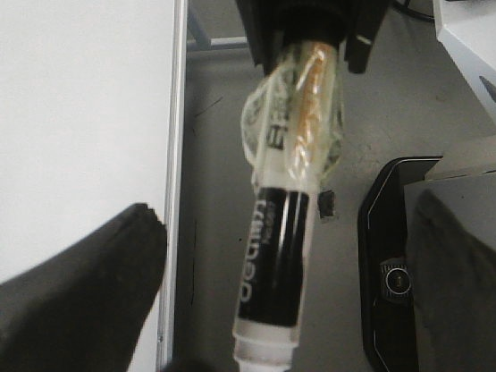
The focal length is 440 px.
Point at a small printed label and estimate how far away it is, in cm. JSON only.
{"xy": [273, 271], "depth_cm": 9.8}
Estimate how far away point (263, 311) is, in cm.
9.5
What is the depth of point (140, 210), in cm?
10.7
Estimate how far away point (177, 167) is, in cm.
46.7
